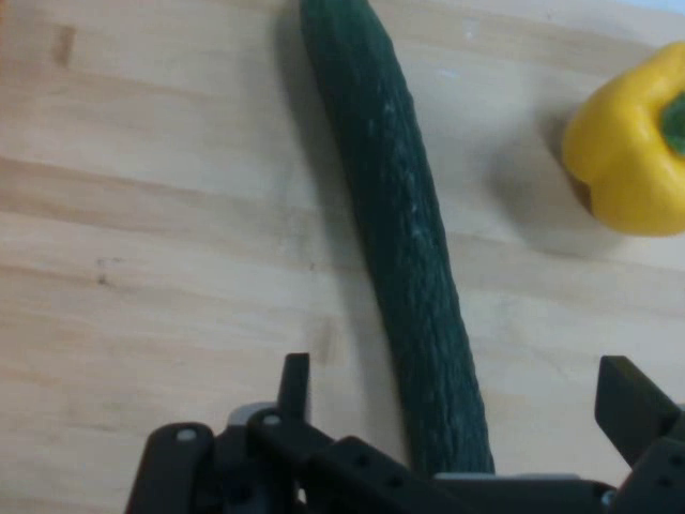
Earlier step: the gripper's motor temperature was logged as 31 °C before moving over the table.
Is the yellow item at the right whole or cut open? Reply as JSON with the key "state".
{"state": "whole"}
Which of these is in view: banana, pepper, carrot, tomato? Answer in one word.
Pepper
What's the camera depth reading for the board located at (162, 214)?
around 30.3 cm
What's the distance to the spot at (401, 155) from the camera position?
around 28.5 cm
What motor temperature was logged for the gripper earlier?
31 °C
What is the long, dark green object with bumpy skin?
A cucumber
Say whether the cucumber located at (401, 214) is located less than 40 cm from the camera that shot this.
yes
